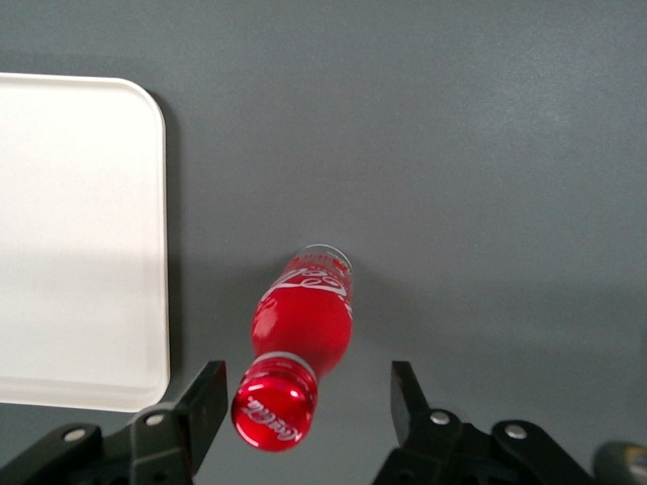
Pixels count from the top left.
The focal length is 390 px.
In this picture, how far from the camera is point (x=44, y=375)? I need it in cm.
Roughly 33.2 cm.
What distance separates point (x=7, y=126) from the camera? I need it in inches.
Roughly 11.9 in.
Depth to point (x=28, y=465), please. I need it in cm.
Roughly 8.9 cm.
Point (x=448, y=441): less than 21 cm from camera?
Yes.
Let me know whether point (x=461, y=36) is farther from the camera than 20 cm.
Yes.
